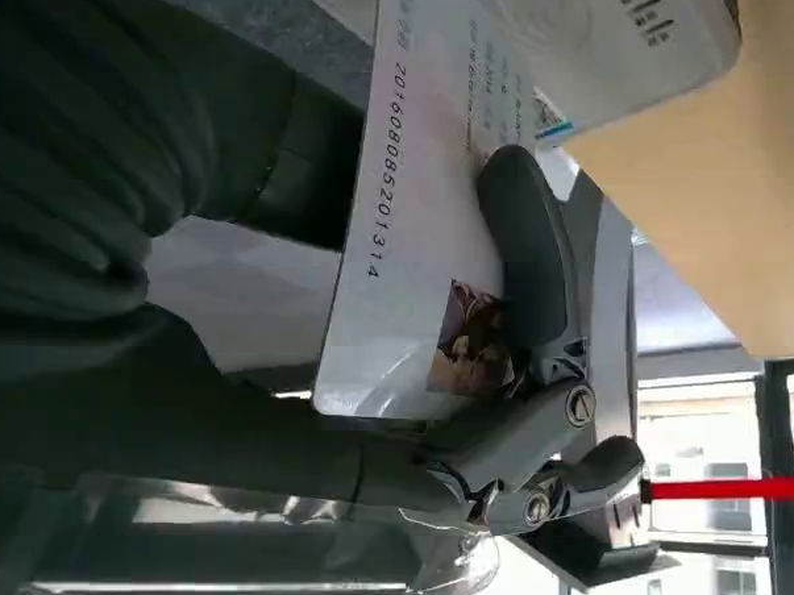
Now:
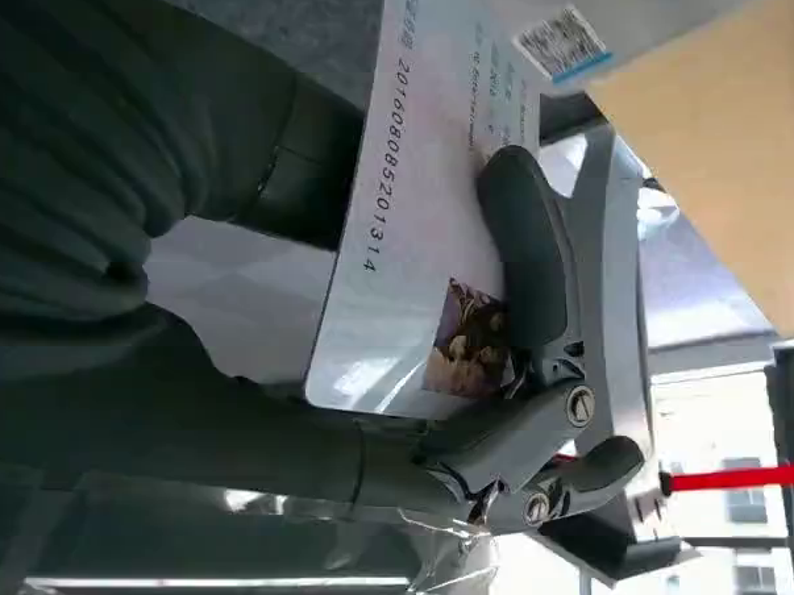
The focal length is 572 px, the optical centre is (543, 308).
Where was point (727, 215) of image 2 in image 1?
[700, 253]
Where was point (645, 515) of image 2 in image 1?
[623, 522]
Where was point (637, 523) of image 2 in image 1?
[615, 530]
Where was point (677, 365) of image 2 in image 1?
[671, 370]
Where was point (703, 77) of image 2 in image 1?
[672, 136]
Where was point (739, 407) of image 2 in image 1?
[730, 414]
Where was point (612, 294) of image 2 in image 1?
[604, 300]
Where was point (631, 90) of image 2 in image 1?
[603, 143]
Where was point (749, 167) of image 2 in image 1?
[719, 214]
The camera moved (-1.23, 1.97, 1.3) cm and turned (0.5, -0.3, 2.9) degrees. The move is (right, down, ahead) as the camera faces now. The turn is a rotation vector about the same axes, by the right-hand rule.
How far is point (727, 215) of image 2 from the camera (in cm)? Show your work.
Same point in image 1: (700, 253)
Lens distortion: small
With the camera's turn undone = (700, 253) rotated by (-0.5, 0.3, -2.9) degrees = (700, 250)
Disparity in y = 250 − 215 = 35 px
Pixels from centre = 250 − 308 = -58 px
Depth = (focal length × move down − pixels from centre × move ahead) / disparity = (572 × 1.97 − (-58) × 1.3) / 35 = (1126.84 − (-75.4)) / 35 = 1202.24 / 35 = 34.3 cm
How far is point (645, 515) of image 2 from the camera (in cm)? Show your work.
Same point in image 1: (623, 522)
Lens distortion: small
With the camera's turn undone = (623, 522) rotated by (-0.5, 0.3, -2.9) degrees = (637, 523)
Disparity in x = 637 − 645 = -8 px, too small to triangulate
Depth by eye ≈ 116.6 cm
